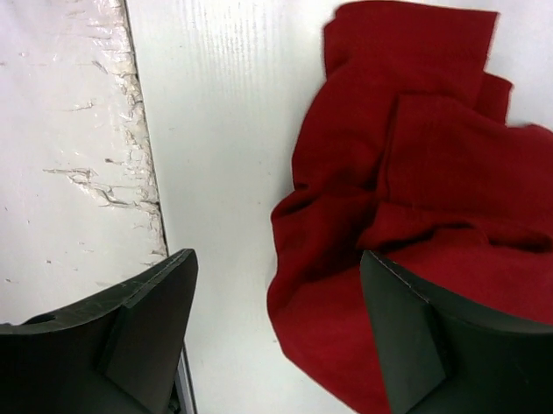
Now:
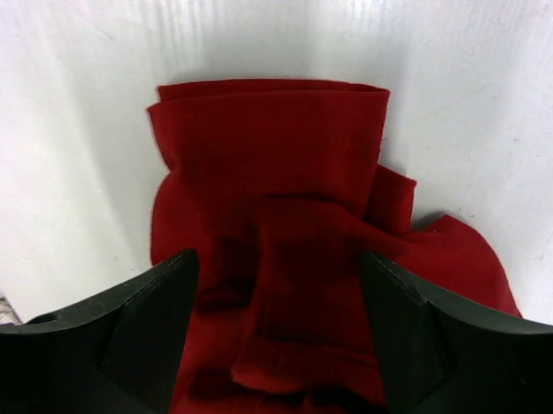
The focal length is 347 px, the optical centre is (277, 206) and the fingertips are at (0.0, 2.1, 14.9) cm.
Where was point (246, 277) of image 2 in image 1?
[373, 165]
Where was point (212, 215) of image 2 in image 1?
[364, 104]
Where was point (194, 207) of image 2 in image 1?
[353, 97]
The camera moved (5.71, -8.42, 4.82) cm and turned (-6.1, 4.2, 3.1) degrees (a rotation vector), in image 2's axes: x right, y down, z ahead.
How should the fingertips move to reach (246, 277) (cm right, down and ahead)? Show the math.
Same point in image 1: (373, 165)
Lens distortion: small
Corrected for the turn = (373, 165) rotated by (6.1, -4.2, -3.1) degrees = (344, 123)
Parallax in y = 123 - 277 = -154 px
Pixels from centre = 123 - 206 = -83 px
Depth = (focal length · move down - pixels from centre · move ahead) / parallax = (347 · (-8.42) - (-83) · 4.82) / (-154) = (-2921.74 - (-400.06)) / (-154) = -2521.68 / (-154) = 16.4 cm
Right of the camera = (x - centre x) · depth / focal length = (246 - 277) · 16.4 / 347 = -1.5 cm
Down from the camera = (y - centre y) · depth / focal length = (277 - 206) · 16.4 / 347 = 3.4 cm
Offset = (right, down, depth) - fingertips = (-1.5, 3.4, 16.4) - (0.0, 2.1, 14.9) = (-1.5, 1.3, 1.5) cm
Would closing now pinch that exact spot? no
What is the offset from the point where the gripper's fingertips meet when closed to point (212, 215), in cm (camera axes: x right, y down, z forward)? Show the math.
Same point in image 1: (364, 104)
Lens distortion: small
Corrected for the turn = (364, 104) rotated by (6.1, -4.2, -3.1) degrees = (333, 60)
Parallax in y = 60 - 215 = -155 px
Pixels from centre = 60 - 206 = -146 px
Depth = (focal length · move down - pixels from centre · move ahead) / parallax = (347 · (-8.42) - (-146) · 4.82) / (-155) = (-2921.74 - (-703.72)) / (-155) = -2218.02 / (-155) = 14.3 cm
Right of the camera = (x - centre x) · depth / focal length = (212 - 277) · 14.3 / 347 = -2.7 cm
Down from the camera = (y - centre y) · depth / focal length = (215 - 206) · 14.3 / 347 = 0.4 cm
Offset = (right, down, depth) - fingertips = (-2.7, 0.4, 14.3) - (0.0, 2.1, 14.9) = (-2.7, -1.7, -0.6) cm
Would closing now pinch that exact spot? maybe
